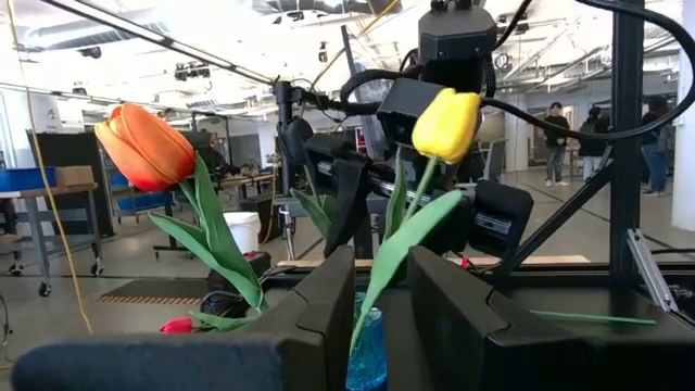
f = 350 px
Which has the larger distance to the camera, the spot at pixel (253, 89) or the spot at pixel (626, 269)?
Answer: spot at pixel (253, 89)
I need the actual distance from the spot at pixel (634, 328) to the spot at pixel (138, 284), not the on-screen one. (Unit: feet) Digits only.
Answer: 12.2
Find the depth of the spot at pixel (573, 40). (Unit: feet) Digits only.
Answer: 16.2
From where this photo was taken, how far away is the spot at pixel (95, 276), in feet? Digits only.
Answer: 11.8
Give me the depth of the spot at pixel (133, 315). (Unit: feet) Digits only.
Answer: 8.8
Measure the straight-line distance from the spot at pixel (626, 269) to the spot at pixel (573, 40). (Unit: feet) Digits only.
Answer: 18.2
At what distance from the camera does the spot at pixel (138, 284) appear, in feet? Digits only.
Answer: 10.8
